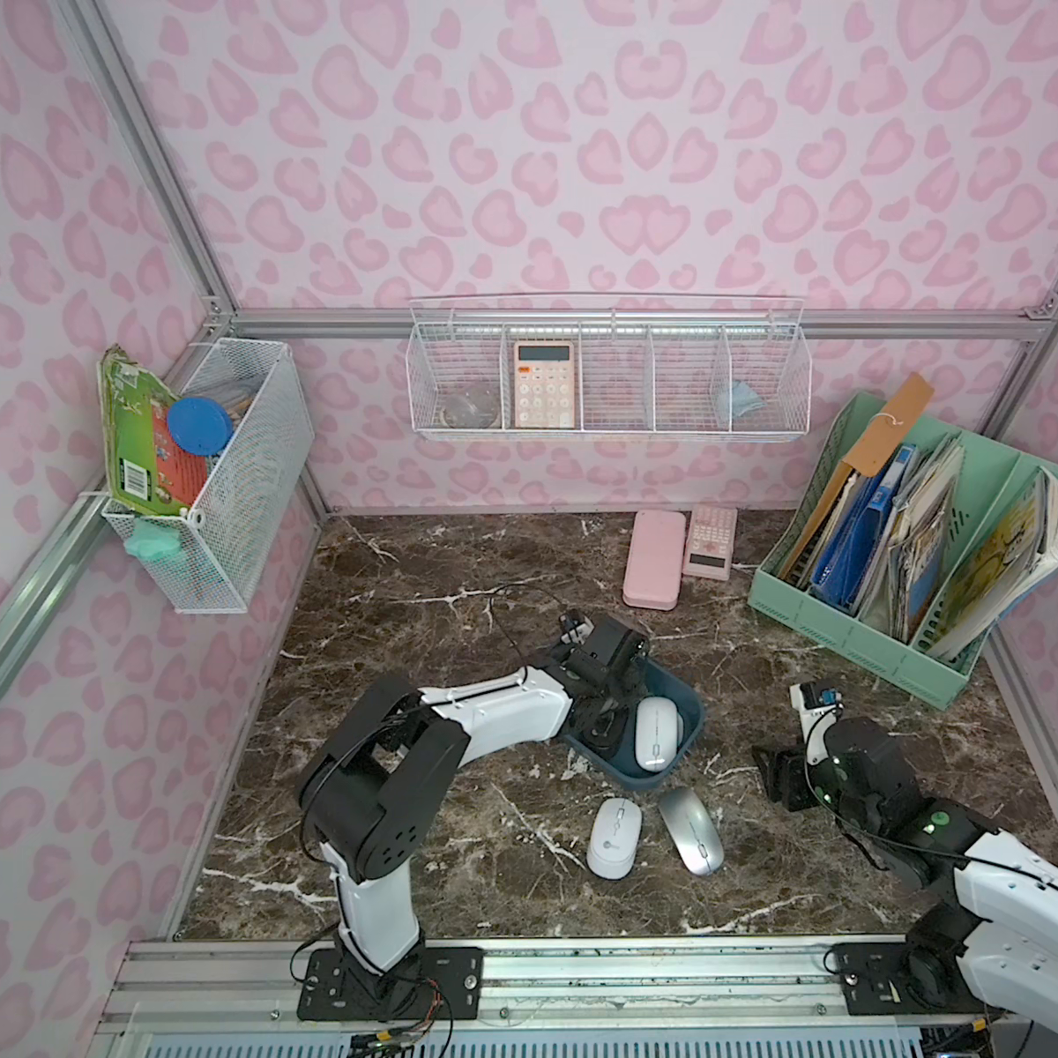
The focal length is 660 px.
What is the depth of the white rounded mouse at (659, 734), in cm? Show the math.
Endpoints: (659, 694), (659, 774)
True size ≈ 11.3 cm
Size in pixels = 774 - 694 = 80 px
Depth = focal length · true size / size in pixels = 660 · 11.3 / 80 = 93.2 cm
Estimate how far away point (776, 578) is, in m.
1.02
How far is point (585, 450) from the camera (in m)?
1.18
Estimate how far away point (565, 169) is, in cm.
84.1
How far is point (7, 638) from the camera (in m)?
0.59
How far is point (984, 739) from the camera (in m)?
0.94
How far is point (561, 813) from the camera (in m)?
0.87
